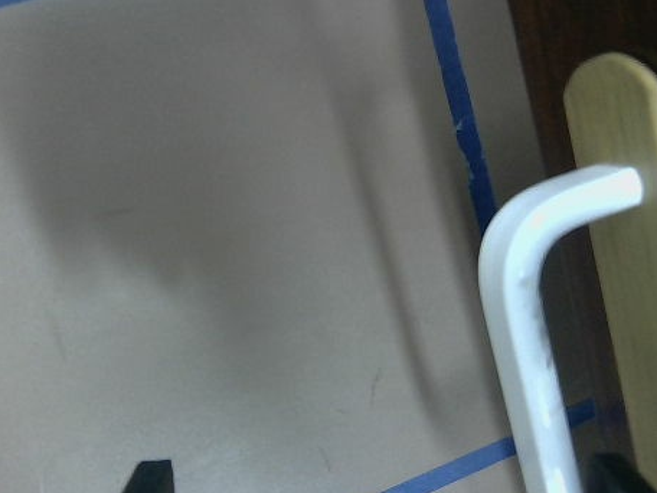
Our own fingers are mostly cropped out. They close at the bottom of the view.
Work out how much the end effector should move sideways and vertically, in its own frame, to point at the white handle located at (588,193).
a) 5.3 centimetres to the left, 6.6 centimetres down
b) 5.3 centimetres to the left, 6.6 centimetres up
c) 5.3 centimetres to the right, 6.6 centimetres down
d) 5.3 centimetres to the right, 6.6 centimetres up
d
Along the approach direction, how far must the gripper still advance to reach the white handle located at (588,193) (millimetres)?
11 millimetres
